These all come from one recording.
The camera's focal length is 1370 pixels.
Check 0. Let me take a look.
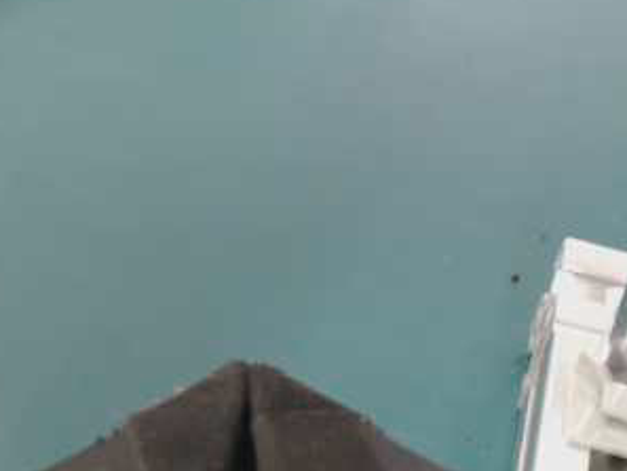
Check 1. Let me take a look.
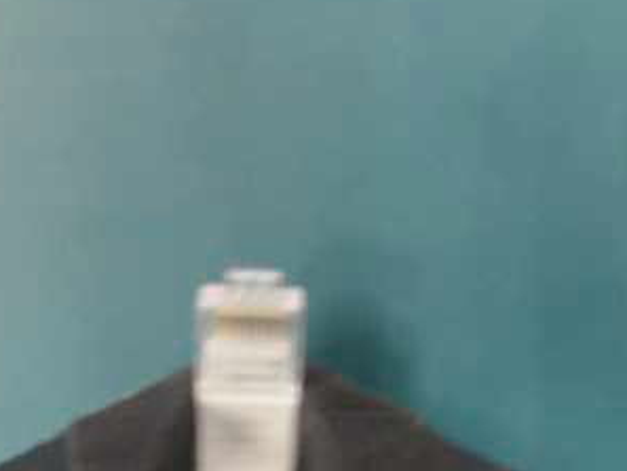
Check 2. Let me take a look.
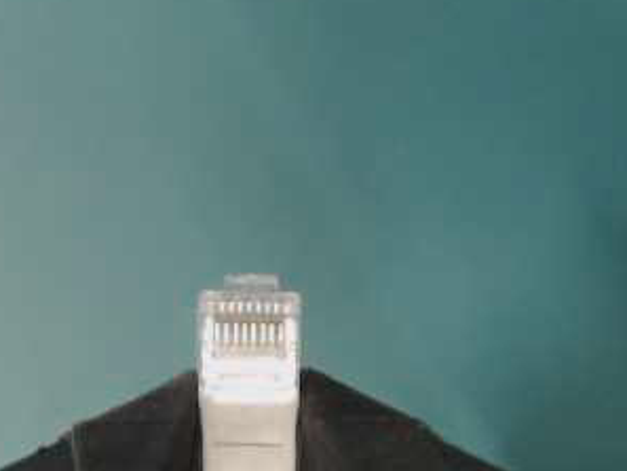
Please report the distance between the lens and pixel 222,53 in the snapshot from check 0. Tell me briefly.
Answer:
Depth: 15.3 in.
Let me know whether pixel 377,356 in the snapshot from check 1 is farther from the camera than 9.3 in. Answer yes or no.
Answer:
No.
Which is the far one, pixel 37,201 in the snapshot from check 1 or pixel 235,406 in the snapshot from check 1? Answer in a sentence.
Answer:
Pixel 37,201 in the snapshot from check 1 is farther.
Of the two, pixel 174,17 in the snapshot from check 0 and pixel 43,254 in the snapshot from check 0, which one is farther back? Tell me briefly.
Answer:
Pixel 174,17 in the snapshot from check 0.
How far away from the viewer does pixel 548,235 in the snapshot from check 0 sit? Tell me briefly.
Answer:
Estimated at 13.9 in.
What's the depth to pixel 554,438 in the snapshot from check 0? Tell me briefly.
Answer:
About 10.5 in.
